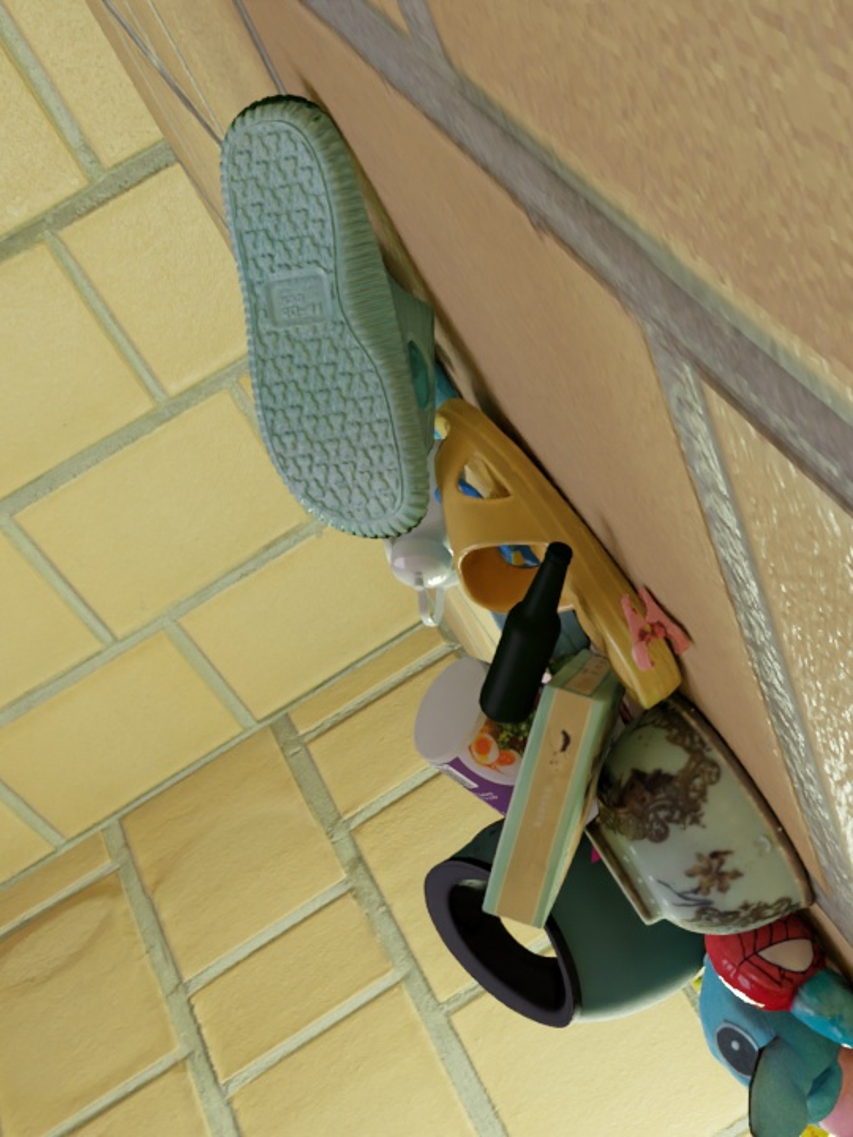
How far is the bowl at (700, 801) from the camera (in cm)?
90.3
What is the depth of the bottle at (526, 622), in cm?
82.3
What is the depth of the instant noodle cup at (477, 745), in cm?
107.5
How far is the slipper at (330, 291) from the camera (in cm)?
90.5
